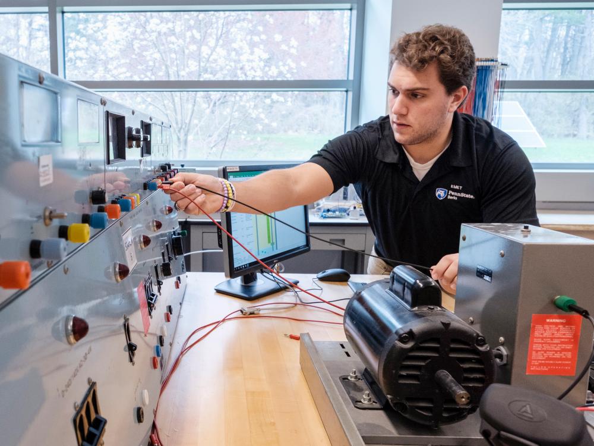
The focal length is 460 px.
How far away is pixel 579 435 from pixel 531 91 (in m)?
3.54

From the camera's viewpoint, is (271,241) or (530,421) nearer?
(530,421)

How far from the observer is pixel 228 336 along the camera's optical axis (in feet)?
4.07

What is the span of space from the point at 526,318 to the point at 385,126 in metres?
1.13

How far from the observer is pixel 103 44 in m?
3.28

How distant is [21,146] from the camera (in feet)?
1.33

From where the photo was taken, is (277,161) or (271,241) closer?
(271,241)

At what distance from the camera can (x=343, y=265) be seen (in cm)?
312

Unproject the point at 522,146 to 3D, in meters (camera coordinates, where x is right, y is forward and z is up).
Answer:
(1.69, 3.41, 0.57)

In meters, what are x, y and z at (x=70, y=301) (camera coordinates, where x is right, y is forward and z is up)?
(-0.25, 0.51, -0.09)

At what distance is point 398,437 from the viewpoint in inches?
28.4

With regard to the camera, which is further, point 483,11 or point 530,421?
point 483,11

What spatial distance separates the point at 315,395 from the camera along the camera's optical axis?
0.94 metres

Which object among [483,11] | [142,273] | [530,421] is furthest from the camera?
[483,11]

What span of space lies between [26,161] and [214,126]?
3100 millimetres

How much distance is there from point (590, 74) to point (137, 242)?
3.76m

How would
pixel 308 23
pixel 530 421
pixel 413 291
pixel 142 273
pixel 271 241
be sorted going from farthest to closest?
1. pixel 308 23
2. pixel 271 241
3. pixel 142 273
4. pixel 413 291
5. pixel 530 421

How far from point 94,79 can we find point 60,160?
126 inches

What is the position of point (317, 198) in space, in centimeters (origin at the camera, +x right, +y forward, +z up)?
(7, 158, 8)

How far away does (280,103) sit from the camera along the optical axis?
3.42m

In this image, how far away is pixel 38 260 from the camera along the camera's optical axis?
435mm

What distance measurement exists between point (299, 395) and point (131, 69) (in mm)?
2994

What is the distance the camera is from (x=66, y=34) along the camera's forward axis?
3.30 metres
